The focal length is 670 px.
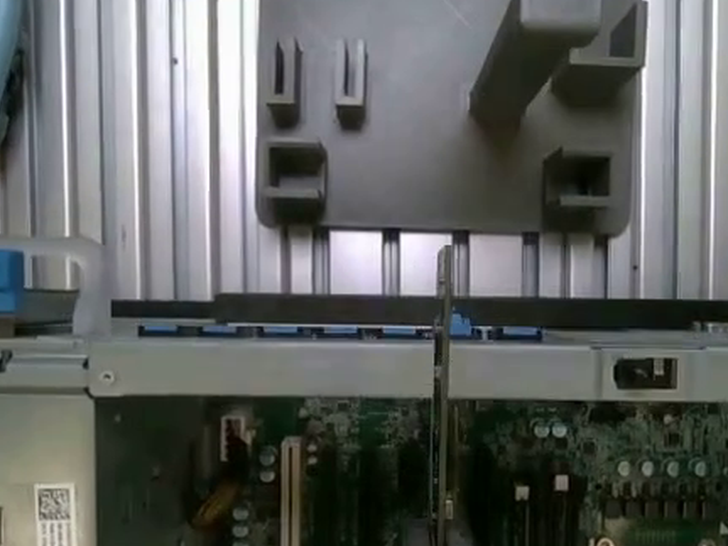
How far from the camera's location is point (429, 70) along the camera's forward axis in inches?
14.73

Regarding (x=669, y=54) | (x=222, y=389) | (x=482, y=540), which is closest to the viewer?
(x=222, y=389)

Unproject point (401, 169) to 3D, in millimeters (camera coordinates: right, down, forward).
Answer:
(21, -56, 374)

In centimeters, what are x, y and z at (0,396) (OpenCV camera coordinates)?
(-11.4, 3.9, 20.8)

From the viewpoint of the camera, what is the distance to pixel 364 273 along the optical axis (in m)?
0.38

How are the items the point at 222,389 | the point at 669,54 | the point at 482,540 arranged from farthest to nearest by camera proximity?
the point at 669,54 → the point at 482,540 → the point at 222,389

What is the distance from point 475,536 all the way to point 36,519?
8.86 inches

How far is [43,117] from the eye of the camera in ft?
1.25

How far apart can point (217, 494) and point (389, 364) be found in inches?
5.11

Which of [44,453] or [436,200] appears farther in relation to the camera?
[436,200]

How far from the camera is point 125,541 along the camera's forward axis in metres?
0.23

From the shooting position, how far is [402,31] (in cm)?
37.5

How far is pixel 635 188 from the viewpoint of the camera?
0.37 meters

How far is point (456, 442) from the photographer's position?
350mm

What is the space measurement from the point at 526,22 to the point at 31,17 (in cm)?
28.9

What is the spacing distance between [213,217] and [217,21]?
0.356ft

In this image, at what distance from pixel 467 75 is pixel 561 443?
0.679ft

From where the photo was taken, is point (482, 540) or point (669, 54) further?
point (669, 54)

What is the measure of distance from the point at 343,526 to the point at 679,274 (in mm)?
234

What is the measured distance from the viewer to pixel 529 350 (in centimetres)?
20.1

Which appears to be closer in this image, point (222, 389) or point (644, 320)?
point (222, 389)

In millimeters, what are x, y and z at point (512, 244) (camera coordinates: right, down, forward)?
(84, -16, 374)

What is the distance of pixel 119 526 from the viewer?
22.6 cm
